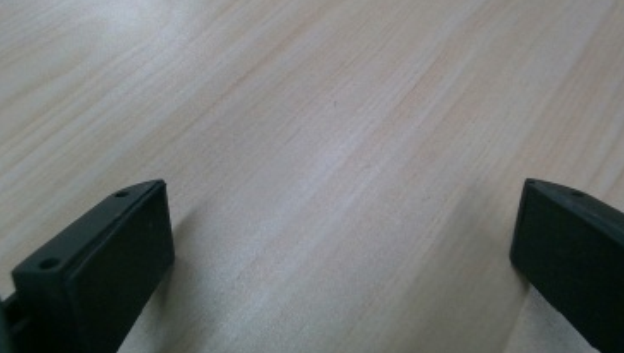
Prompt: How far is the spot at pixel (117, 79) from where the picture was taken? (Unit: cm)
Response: Approximately 12.4 cm.

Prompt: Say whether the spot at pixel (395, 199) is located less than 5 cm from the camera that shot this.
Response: No.

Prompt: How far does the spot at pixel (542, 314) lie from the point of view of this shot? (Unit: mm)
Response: Approximately 93 mm.

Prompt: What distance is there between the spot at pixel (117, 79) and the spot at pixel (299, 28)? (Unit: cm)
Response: Approximately 6.7 cm.

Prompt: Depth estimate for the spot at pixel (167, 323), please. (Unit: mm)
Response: Approximately 86 mm.

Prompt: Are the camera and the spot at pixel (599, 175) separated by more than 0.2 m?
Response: No.

